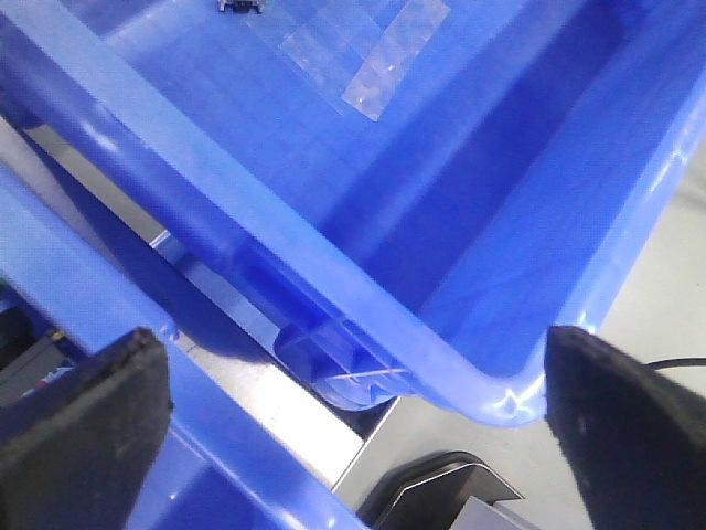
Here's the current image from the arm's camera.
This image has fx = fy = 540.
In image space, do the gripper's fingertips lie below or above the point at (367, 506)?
The gripper's fingertips appear above the point at (367, 506) in the picture.

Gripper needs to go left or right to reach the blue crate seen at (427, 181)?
From what I can see, right.

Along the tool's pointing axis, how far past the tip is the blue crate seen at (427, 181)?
It's 271 millimetres.

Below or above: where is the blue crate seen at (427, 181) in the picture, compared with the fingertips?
In the picture, the blue crate seen at (427, 181) is above the fingertips.

